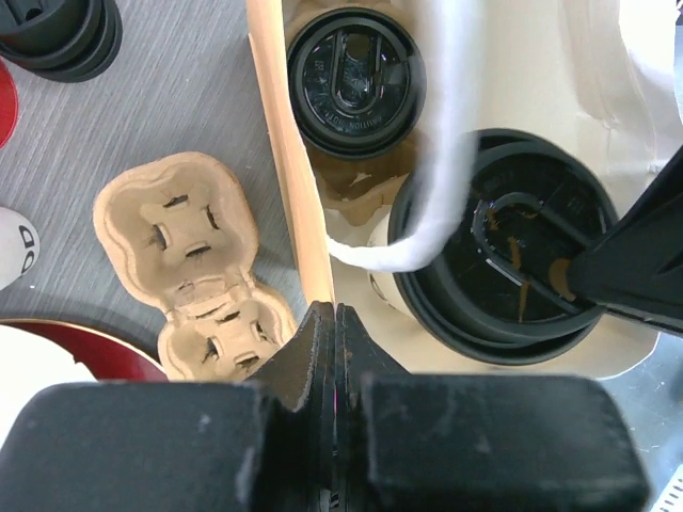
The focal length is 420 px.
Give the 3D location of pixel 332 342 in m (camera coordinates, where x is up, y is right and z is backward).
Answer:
(-0.021, -0.002, -0.103)

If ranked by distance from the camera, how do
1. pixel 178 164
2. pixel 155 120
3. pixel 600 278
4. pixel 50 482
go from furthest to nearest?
pixel 155 120, pixel 178 164, pixel 600 278, pixel 50 482

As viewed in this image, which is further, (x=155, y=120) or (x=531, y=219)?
(x=155, y=120)

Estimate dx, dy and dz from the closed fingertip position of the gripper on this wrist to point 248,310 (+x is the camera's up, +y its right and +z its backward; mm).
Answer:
(-27, -78, -213)

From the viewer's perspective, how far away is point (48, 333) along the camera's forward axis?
0.333 meters

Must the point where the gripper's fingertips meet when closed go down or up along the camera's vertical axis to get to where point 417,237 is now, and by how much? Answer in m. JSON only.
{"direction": "up", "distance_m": 0.025}

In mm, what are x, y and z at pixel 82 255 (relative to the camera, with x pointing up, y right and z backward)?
(2, -222, -356)

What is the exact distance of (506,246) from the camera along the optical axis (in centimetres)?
14.7

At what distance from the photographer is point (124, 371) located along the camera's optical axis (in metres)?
0.360

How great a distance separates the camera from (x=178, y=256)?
0.347m

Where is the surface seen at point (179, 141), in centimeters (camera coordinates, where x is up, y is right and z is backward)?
(10.0, -13.8, -35.5)

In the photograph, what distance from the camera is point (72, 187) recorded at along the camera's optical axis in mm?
345

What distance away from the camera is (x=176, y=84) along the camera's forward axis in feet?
1.137

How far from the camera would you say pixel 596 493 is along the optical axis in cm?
2.9

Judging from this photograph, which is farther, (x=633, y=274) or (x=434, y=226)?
(x=434, y=226)

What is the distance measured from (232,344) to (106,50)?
25.4cm

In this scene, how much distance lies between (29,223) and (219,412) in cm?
39.4

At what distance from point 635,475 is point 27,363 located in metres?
0.407

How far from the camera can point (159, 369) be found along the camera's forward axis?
35.9 centimetres

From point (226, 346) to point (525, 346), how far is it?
27.6 centimetres

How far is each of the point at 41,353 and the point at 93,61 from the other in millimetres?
229

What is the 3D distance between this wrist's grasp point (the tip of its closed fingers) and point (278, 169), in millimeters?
236

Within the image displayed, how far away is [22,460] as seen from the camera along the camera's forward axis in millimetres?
31

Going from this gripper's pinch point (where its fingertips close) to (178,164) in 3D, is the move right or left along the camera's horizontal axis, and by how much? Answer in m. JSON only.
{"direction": "left", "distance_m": 0.114}

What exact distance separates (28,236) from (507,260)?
35.4 centimetres

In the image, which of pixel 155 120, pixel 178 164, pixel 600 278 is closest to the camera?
pixel 600 278

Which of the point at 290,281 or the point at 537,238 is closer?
the point at 537,238
